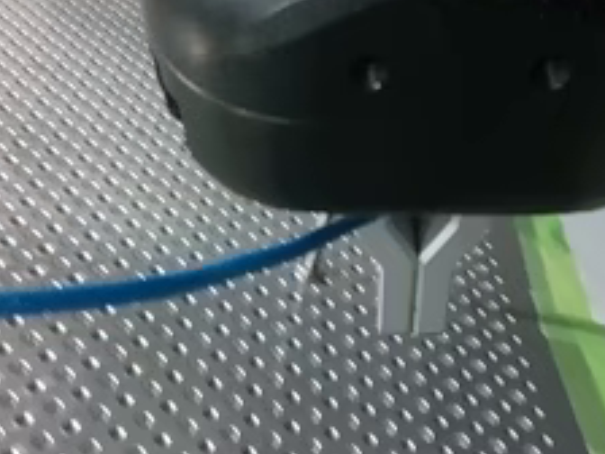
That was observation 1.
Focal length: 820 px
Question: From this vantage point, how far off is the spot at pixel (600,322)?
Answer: approx. 53.6 centimetres

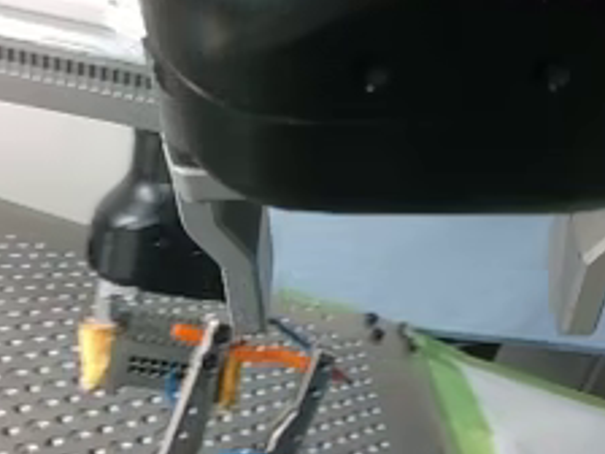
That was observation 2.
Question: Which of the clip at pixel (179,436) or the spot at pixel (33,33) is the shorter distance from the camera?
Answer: the clip at pixel (179,436)

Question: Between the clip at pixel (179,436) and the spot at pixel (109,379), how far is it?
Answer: approx. 15.6 centimetres

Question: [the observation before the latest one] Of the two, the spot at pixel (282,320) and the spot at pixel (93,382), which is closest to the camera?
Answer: the spot at pixel (93,382)

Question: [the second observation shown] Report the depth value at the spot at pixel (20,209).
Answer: approx. 64.3 centimetres

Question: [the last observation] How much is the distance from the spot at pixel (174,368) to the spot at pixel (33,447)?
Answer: approx. 9.2 centimetres

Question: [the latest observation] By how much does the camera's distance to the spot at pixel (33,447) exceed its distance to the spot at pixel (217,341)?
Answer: approx. 19.9 centimetres

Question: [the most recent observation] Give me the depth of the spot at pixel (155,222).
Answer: approx. 31.6 centimetres

